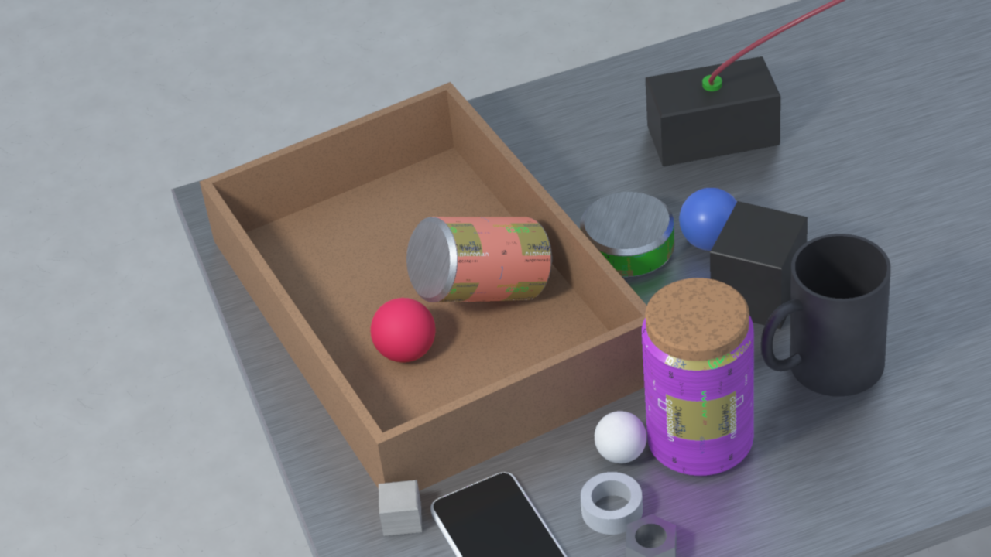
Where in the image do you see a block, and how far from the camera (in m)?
[399, 507], 1.644 m

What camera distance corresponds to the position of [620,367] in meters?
1.727

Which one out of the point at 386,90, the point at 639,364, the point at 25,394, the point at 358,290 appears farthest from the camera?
the point at 386,90

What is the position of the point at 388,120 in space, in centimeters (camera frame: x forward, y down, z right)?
(194.4, -14.9, -10.1)

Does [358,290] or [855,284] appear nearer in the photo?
[855,284]

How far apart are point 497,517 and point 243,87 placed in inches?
62.24

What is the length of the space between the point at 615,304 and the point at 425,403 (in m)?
0.183

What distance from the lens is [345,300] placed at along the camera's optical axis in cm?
186.3

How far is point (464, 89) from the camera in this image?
3066mm

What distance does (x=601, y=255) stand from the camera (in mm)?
1772

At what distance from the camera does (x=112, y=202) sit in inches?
116.08

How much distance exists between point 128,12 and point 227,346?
31.45 inches

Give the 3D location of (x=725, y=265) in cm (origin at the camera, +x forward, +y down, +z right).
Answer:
(176.9, -1.1, 19.7)

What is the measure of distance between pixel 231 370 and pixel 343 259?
2.682 feet

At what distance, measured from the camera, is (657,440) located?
1673mm

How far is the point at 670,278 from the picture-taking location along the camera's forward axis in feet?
6.077

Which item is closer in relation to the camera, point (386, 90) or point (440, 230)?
point (440, 230)

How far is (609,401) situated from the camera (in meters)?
1.747
